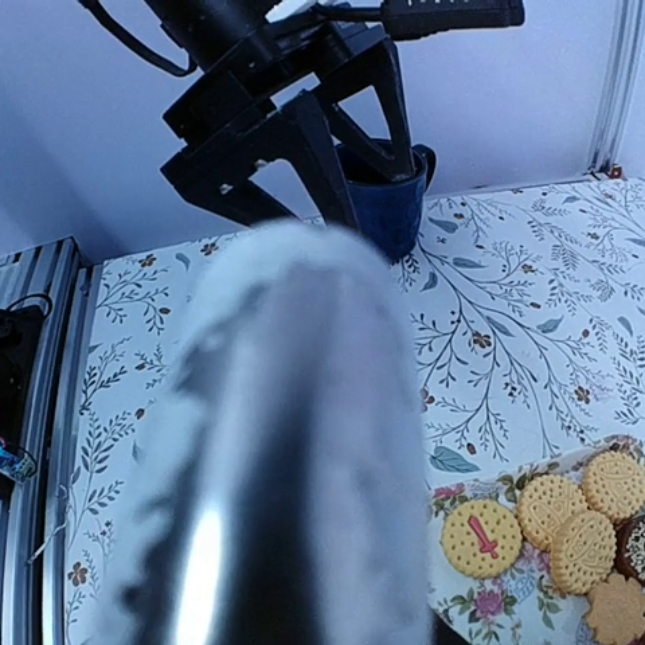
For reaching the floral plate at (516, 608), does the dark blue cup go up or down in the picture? Down.
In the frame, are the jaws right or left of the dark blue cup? Left.
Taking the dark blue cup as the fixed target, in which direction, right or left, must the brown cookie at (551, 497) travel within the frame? Left.
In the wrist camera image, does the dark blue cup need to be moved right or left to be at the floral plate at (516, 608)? Right.
